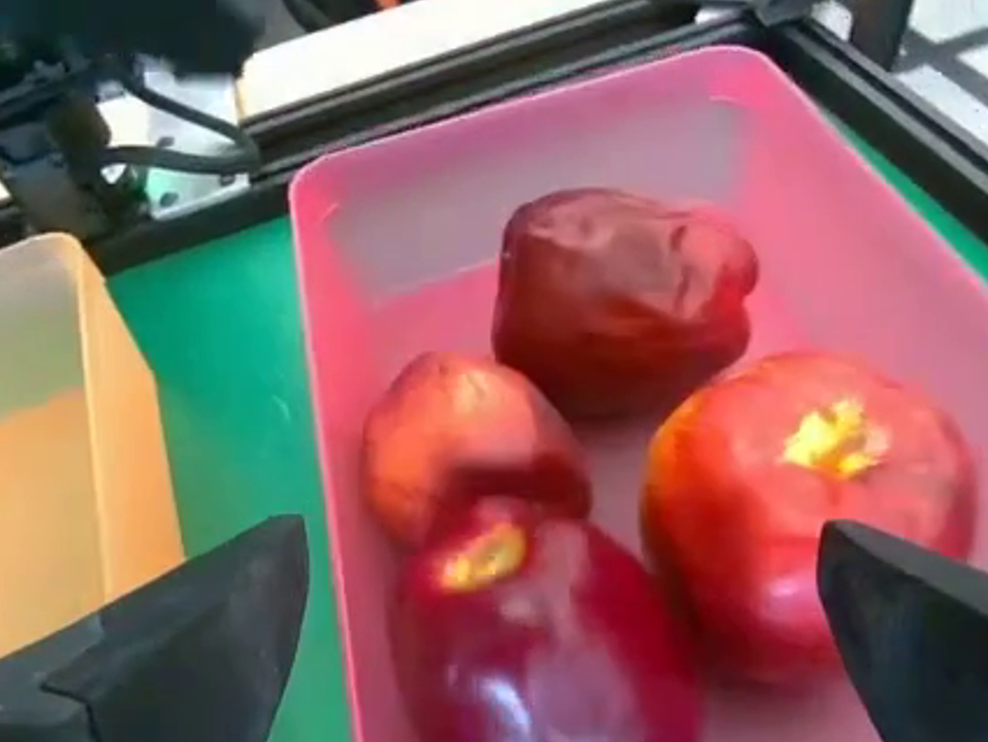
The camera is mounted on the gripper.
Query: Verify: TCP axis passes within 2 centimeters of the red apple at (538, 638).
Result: No.
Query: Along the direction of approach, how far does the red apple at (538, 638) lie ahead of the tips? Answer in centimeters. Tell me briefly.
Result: To be level with the red apple at (538, 638), the gripper must still advance 3 centimeters.
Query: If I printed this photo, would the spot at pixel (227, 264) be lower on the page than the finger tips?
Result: No.
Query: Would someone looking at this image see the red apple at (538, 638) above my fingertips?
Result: No.
